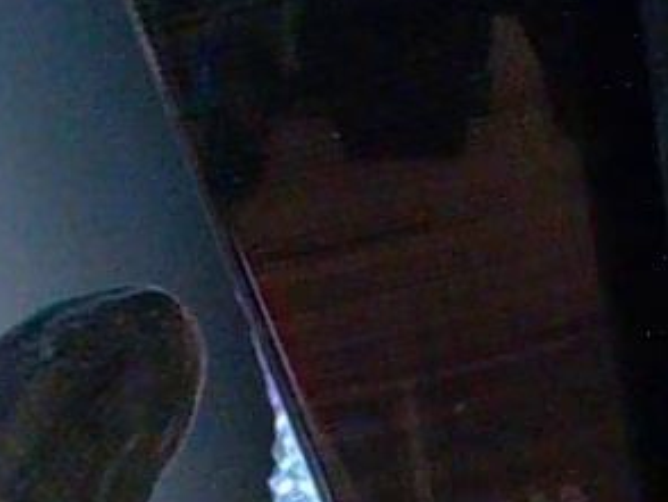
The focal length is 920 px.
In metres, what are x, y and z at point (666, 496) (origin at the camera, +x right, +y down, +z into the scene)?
(0.046, 0.034, 0.124)

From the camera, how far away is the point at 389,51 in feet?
0.32

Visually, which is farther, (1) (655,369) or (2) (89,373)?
(1) (655,369)

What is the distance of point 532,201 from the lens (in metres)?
0.10

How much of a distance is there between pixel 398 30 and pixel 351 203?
2.0 centimetres

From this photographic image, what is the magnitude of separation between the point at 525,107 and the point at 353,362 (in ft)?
0.13

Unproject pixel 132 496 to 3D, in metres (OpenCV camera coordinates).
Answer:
(-0.017, 0.021, 0.082)

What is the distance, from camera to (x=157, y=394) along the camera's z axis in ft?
0.28

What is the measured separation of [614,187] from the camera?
0.331ft

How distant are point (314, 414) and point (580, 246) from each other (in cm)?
4.0

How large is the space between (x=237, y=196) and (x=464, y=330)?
0.109 ft

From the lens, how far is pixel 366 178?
104mm

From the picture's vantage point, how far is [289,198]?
0.10 metres

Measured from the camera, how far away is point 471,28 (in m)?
0.10

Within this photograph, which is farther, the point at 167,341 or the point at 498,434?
the point at 498,434

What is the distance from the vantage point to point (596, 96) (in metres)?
0.10

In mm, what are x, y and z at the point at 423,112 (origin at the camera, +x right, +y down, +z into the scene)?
(10, -15, 100)

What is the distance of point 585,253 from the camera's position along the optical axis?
106mm

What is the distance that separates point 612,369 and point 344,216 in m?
0.04
